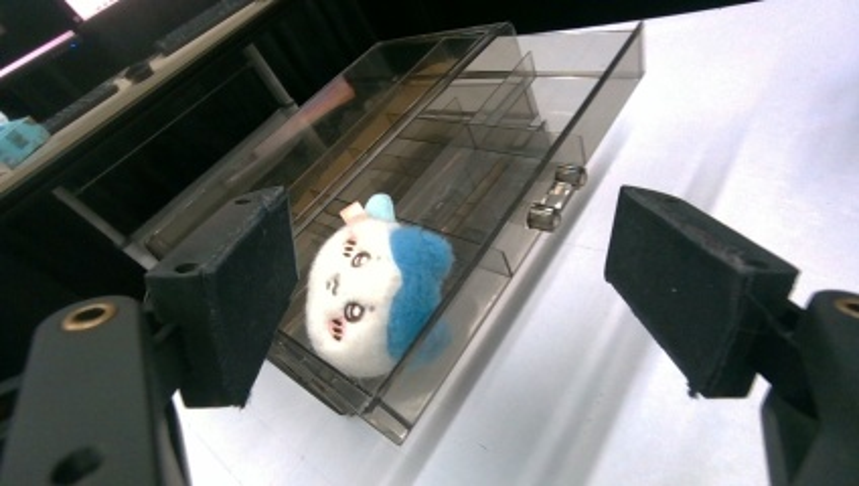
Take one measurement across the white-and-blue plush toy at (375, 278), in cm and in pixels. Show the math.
Actual size ≈ 6.2 cm
Opposite edges: (322, 359), (412, 224)
Apparent size = √((412 − 322)² + (359 − 224)²) = 162 px
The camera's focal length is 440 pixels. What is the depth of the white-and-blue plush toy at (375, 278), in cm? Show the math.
Depth = focal length × actual size / apparent size = 440 × 6.2 / 162 = 16.8 cm
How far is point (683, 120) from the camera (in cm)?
29.9
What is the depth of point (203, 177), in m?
1.53
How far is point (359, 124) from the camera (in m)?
0.34
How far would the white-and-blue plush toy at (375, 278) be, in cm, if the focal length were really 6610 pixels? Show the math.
Depth = focal length × actual size / apparent size = 6610 × 6.2 / 162 = 253.0 cm
